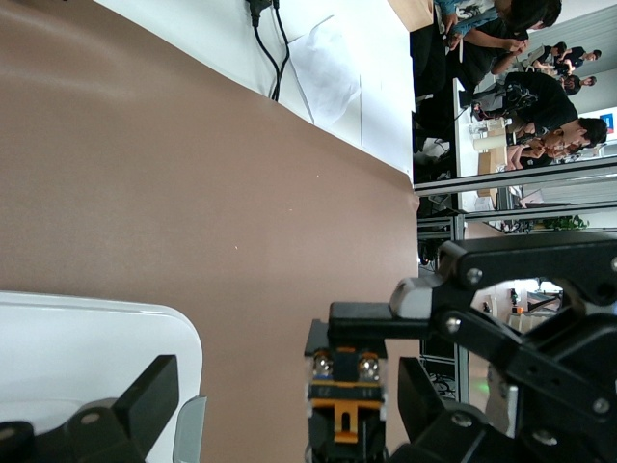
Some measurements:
So is the switch seen at x=344, y=405 further from the camera than 40 centimetres, would you say? Return a boolean.
false
What's the distance to the surface at x=199, y=92 from the camera position (cm)?
57.1
Tell me the distance from the camera to the surface at x=373, y=284. Give it in cm.
100.1
Figure out whether the box seen at x=77, y=358 or the surface at x=290, y=62 is nearer the camera.
box seen at x=77, y=358
Tell me how far into the scene the surface at x=328, y=439 sits, measured from the camera. Give it in cm.
15.2
quick q: the surface at x=390, y=61 farther from cam than the surface at x=273, y=310? Return a boolean.
true
Estimate how far from the lens the surface at x=20, y=281 is. Give it in cm.
37.8
